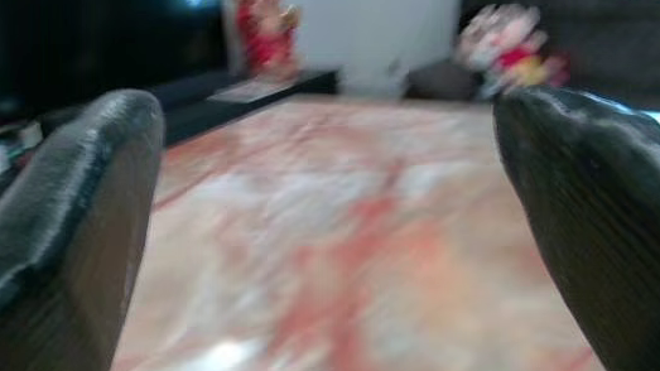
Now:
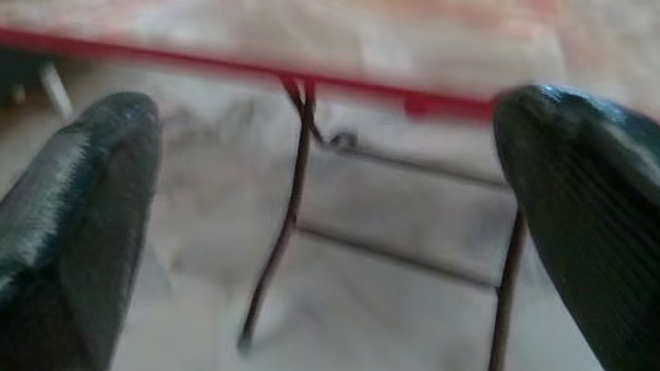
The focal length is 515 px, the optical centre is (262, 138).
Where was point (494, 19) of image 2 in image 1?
out of view
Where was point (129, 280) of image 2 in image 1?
on the gripper
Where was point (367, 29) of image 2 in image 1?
out of view
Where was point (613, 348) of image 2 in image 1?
on the gripper
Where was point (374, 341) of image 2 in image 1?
out of view
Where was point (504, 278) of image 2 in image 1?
out of view
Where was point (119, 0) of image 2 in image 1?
out of view
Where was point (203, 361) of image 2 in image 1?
out of view
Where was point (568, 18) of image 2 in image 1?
out of view
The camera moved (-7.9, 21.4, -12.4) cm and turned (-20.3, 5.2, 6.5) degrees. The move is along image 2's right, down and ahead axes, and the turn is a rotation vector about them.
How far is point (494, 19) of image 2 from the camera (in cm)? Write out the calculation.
Same point in image 1: out of view, so can't triangulate
Estimated depth ≈ 30.7 cm
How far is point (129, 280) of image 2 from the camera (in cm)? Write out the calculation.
Same point in image 1: it moves with the camera, so can't triangulate
Estimated depth ≈ 8.2 cm
